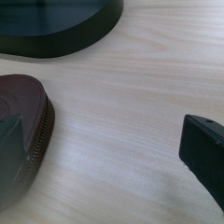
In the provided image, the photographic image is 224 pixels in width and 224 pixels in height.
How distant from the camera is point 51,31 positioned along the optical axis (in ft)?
0.748

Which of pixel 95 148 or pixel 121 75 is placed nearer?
pixel 95 148

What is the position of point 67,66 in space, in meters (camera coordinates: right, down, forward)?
(-0.045, -0.045, 0.199)

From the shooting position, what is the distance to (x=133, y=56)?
19.5 cm

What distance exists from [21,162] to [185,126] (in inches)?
2.99

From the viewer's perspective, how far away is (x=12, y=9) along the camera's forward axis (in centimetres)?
26.5

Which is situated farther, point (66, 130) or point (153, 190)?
point (66, 130)

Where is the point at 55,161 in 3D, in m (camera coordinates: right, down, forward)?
(-0.043, 0.038, 0.150)

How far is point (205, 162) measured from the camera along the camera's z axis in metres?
0.084

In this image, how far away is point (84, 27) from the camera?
190 mm

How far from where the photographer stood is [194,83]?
173 millimetres

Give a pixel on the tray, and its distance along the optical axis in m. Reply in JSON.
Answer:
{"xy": [26, 39], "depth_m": 0.188}

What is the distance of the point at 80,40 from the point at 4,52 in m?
0.095

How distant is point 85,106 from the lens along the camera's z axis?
17.3cm

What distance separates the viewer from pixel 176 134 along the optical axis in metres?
0.153

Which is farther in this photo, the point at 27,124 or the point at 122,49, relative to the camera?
the point at 122,49

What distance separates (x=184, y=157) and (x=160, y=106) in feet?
0.234

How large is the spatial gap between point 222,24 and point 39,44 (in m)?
0.173
